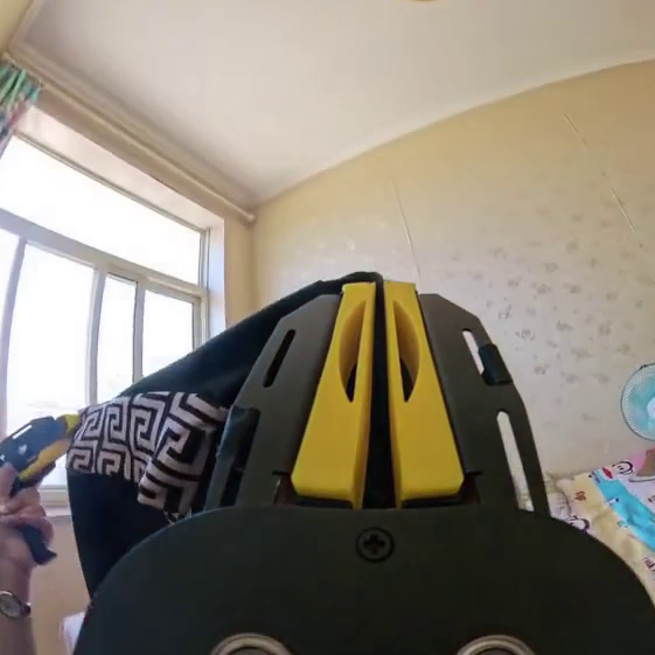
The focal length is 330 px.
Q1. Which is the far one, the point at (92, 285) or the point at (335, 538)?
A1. point at (92, 285)

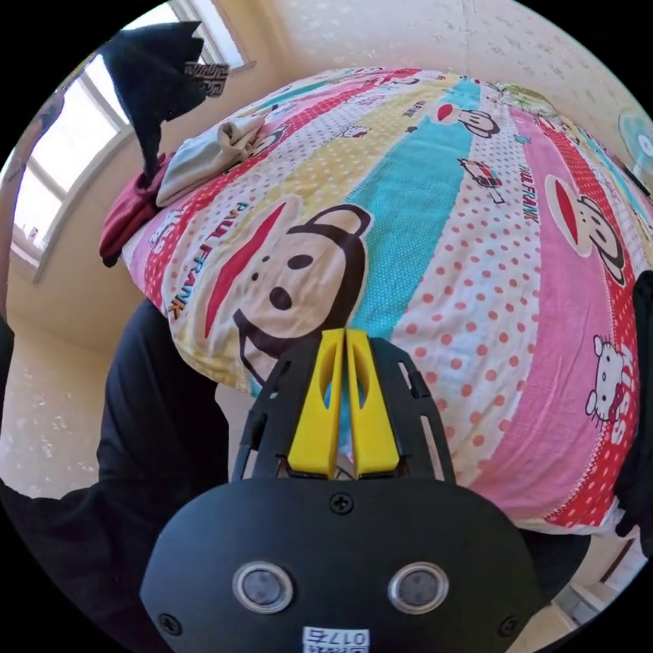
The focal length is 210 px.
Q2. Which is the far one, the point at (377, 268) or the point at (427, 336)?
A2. point at (377, 268)

